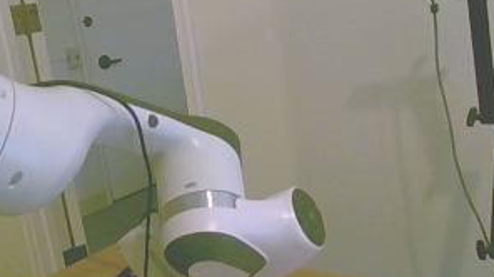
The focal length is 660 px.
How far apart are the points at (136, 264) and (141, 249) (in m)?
0.026
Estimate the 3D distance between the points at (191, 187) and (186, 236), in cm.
5.3
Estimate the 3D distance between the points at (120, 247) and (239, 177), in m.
0.210
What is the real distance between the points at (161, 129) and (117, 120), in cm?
5.8
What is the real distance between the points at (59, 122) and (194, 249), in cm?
19.7
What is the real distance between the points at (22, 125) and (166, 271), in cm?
36.7
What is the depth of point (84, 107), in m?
0.571
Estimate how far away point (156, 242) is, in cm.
80.1
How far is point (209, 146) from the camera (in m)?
0.705
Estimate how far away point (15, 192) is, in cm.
50.7
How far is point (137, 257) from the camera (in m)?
0.825
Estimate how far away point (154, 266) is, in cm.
81.8
